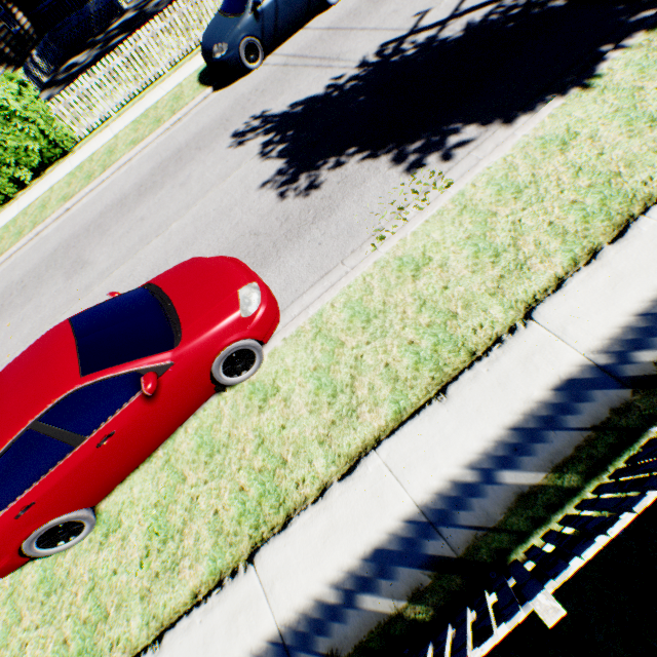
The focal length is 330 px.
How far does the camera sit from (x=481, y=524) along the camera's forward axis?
2.97 meters

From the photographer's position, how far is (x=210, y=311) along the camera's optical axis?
4031mm

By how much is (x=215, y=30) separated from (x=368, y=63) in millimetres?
4947

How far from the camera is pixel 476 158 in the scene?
5.09m

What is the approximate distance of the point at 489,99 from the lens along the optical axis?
5578 millimetres

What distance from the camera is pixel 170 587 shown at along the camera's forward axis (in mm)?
3676

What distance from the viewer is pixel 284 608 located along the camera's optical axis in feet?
10.5

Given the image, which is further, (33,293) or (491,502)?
(33,293)

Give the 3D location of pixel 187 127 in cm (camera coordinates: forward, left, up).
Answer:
(938, 403, 573)

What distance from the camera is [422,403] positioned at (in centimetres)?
362

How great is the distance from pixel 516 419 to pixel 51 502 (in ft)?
16.8

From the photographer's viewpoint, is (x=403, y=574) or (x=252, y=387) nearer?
(x=403, y=574)

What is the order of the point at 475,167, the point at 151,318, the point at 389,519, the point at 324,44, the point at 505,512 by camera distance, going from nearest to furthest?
1. the point at 505,512
2. the point at 389,519
3. the point at 151,318
4. the point at 475,167
5. the point at 324,44

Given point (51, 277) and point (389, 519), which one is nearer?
point (389, 519)

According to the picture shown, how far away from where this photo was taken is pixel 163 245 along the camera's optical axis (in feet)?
23.1

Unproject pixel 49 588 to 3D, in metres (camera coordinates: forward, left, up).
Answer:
(4.20, 3.56, -3.32)

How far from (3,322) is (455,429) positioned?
1034 cm

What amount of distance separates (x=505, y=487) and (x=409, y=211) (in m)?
3.85

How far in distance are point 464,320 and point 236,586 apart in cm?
383

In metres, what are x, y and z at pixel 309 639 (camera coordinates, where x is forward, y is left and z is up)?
(3.04, 0.18, -2.87)

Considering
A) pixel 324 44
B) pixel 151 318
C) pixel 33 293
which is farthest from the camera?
pixel 324 44

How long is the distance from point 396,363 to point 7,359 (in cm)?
845

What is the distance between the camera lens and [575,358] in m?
3.30
